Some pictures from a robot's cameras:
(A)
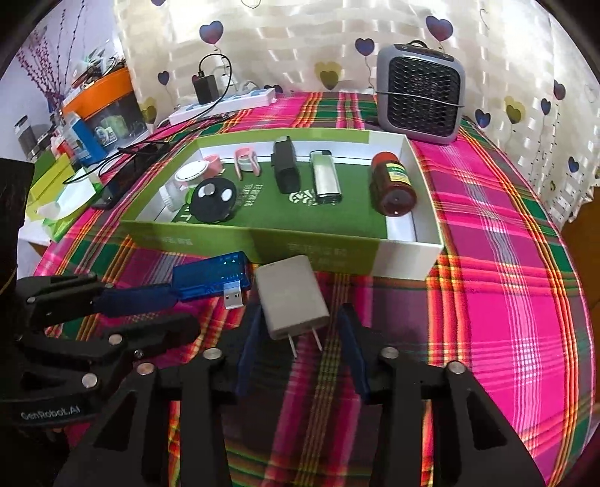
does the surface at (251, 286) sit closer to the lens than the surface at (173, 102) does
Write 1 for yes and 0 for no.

1

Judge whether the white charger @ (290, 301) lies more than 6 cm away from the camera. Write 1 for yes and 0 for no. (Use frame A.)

1

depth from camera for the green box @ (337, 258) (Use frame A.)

About 13.1 cm

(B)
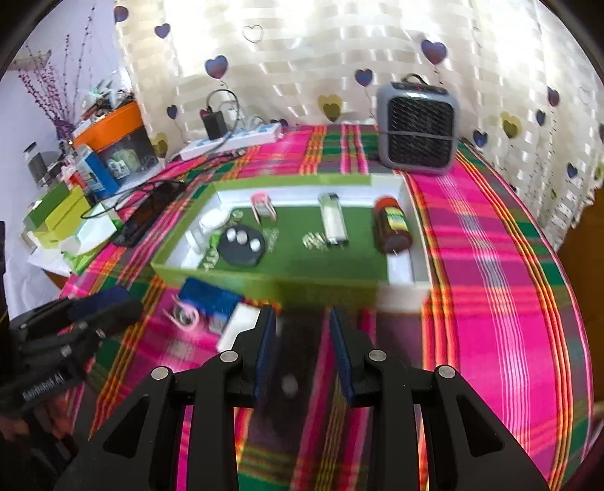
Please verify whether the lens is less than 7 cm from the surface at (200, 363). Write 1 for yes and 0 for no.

0

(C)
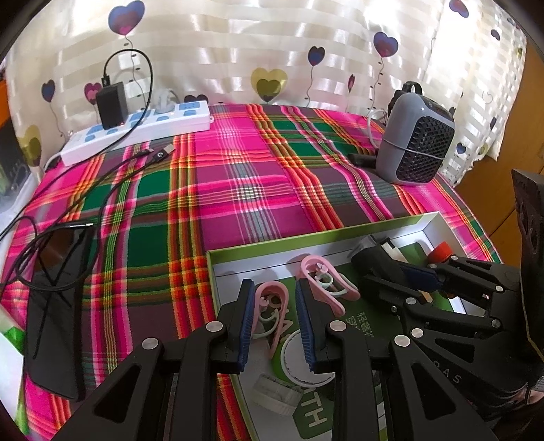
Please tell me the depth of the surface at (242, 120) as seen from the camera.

About 31.7 cm

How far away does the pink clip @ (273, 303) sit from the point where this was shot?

About 13.5 cm

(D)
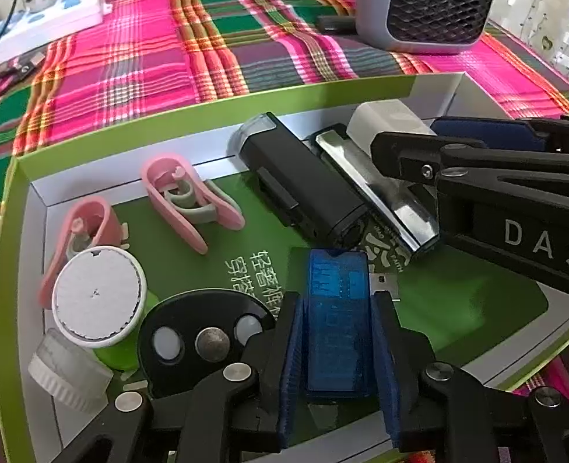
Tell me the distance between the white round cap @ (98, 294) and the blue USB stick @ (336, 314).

About 7.5 cm

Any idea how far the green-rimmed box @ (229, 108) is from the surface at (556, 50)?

About 87.7 cm

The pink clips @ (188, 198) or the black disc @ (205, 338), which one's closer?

The black disc

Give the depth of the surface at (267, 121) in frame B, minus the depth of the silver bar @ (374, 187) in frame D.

36.5 cm

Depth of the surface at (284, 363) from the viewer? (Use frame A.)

About 11.3 cm

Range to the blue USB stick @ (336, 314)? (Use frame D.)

About 11.4 cm

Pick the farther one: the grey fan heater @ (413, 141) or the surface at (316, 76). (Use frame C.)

The surface at (316, 76)

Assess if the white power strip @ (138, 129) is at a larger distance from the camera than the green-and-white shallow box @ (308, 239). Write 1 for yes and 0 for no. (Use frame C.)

1

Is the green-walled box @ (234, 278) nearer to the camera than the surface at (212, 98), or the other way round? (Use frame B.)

The green-walled box @ (234, 278)

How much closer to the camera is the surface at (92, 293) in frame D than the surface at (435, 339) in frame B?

4.4 cm

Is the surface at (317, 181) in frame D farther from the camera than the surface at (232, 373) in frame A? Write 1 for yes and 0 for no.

1

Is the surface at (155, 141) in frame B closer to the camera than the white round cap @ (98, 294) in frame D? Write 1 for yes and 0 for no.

0

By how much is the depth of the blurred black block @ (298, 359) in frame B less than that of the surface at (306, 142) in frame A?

6.8 cm

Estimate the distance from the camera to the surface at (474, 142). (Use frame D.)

About 10.1 cm

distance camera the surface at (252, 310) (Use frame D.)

About 10.8 cm

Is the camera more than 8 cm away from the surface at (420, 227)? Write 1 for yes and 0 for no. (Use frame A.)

1

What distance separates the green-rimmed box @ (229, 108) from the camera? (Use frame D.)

About 14.7 cm

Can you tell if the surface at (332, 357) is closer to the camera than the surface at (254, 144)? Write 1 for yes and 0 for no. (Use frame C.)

1

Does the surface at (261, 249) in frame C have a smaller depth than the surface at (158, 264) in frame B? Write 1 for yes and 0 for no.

1

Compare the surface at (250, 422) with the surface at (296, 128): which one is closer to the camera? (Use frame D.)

The surface at (250, 422)

